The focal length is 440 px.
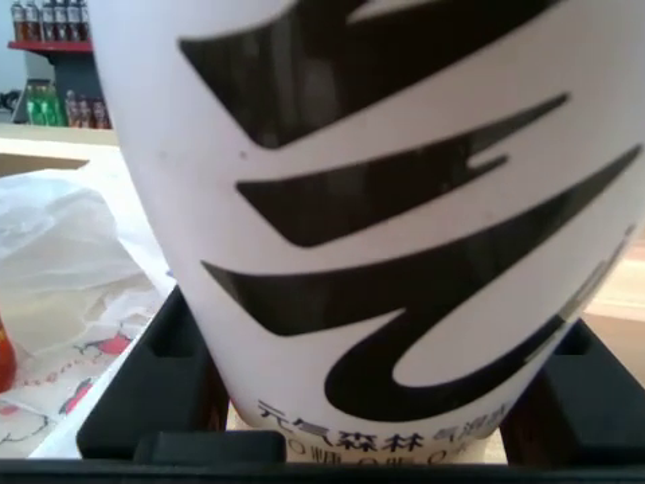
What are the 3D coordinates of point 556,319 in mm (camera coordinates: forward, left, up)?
(60, -32, -11)

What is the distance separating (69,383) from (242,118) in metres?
0.427

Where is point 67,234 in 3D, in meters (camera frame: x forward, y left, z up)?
(0.442, 0.254, 0.007)

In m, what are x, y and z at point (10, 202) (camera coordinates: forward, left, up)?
(0.387, 0.274, 0.035)

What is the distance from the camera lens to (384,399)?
6.5cm

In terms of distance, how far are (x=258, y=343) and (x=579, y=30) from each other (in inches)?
2.02

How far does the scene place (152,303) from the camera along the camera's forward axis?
19.80 inches

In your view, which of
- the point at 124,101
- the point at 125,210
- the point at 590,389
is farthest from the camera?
the point at 125,210

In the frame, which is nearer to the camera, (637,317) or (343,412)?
(343,412)

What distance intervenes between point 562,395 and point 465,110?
5.6 cm

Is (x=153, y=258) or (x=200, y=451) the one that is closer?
(x=200, y=451)

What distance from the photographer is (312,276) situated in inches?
2.03

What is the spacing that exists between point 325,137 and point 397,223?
1.2 cm

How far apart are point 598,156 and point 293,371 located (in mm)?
46

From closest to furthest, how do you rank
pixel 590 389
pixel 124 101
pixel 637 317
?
pixel 124 101, pixel 590 389, pixel 637 317

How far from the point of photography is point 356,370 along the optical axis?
2.39 inches

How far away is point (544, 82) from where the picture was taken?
3.9 cm

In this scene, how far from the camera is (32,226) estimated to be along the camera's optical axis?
16.48 inches

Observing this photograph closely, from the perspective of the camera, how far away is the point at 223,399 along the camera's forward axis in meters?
0.090

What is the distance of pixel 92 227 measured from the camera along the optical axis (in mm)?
436

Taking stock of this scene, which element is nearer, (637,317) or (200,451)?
(200,451)

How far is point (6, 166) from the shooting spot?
0.583 metres

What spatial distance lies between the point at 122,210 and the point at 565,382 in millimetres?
384
